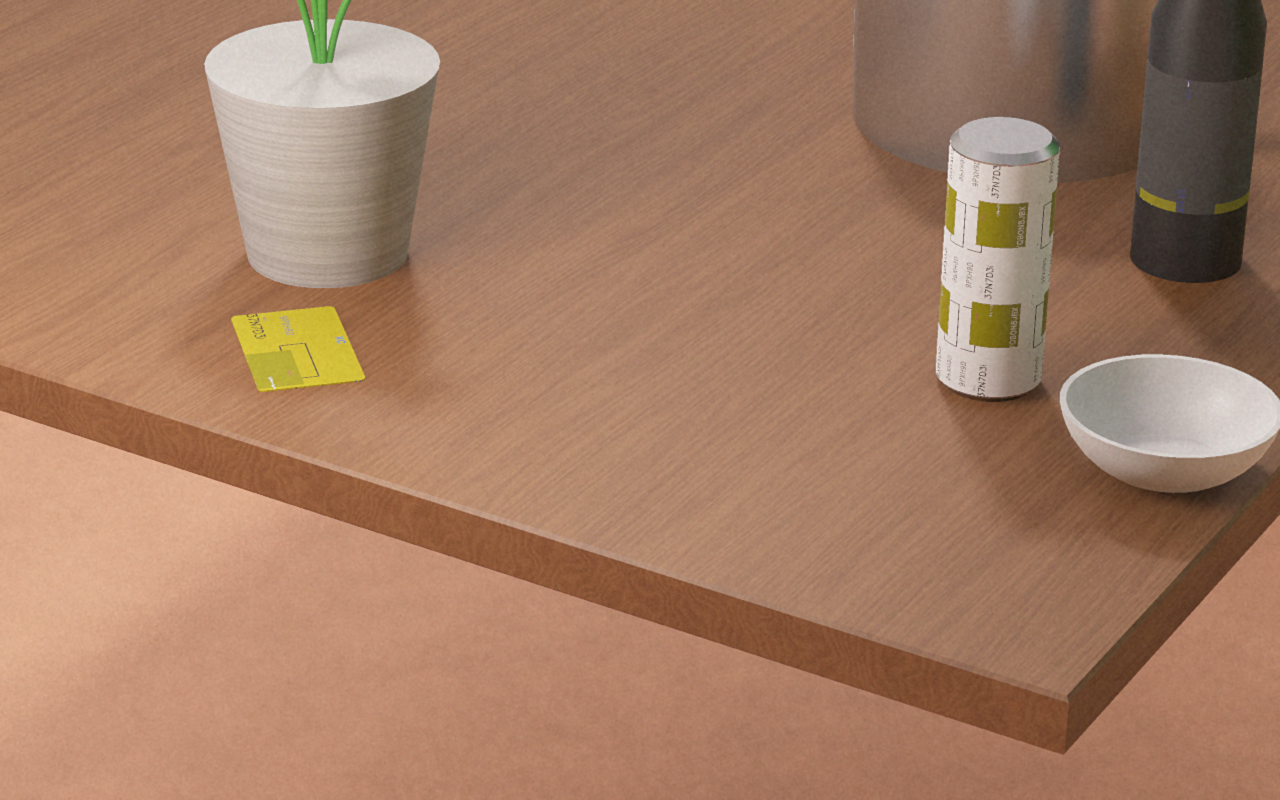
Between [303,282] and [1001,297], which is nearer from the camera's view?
[1001,297]

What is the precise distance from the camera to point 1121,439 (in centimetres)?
169.1

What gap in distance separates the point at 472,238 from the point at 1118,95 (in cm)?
37.4

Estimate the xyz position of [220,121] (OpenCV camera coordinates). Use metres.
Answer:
(-0.218, -0.144, 1.811)

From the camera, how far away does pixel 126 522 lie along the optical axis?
2849mm

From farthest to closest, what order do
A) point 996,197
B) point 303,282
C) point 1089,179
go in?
point 1089,179 → point 303,282 → point 996,197

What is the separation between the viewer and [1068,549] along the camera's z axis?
1604mm

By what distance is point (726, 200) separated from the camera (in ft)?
6.375

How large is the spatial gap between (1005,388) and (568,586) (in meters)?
0.258

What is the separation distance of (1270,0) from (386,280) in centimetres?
68.9

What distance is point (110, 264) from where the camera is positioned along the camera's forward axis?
185.7 cm

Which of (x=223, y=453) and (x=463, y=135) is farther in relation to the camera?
(x=463, y=135)

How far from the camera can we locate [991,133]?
5.552 ft

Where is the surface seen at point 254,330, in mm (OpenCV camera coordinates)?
(-197, -36, 1788)

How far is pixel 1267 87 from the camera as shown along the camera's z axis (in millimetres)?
2102

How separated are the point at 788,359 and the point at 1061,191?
10.55 inches

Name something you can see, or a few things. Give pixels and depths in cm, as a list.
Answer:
- card [297, 349]: 177.0 cm

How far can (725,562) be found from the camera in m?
1.588
